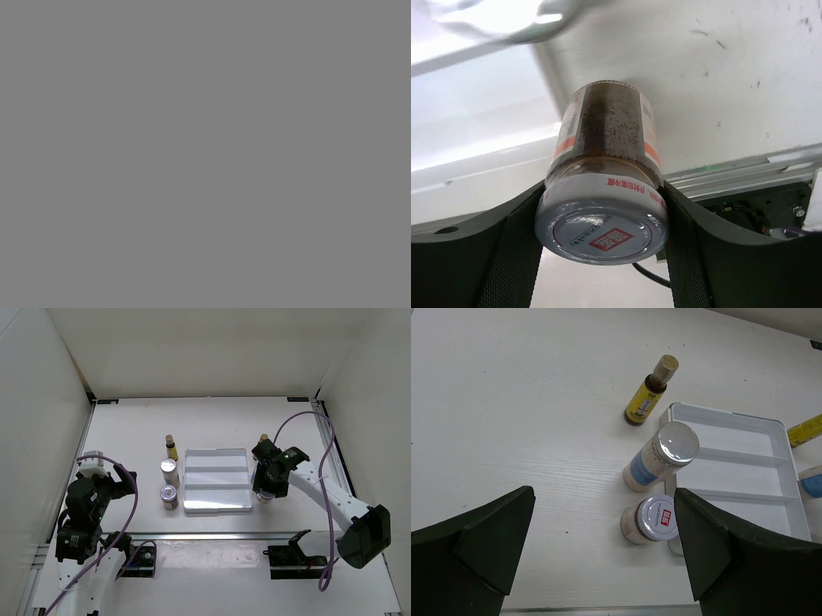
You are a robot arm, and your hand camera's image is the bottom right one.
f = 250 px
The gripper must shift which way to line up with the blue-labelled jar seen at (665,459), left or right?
right
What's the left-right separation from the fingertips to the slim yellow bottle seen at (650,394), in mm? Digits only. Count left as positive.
-64
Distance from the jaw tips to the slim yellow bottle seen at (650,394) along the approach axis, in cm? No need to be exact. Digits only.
26
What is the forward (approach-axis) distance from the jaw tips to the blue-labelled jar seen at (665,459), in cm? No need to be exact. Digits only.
12
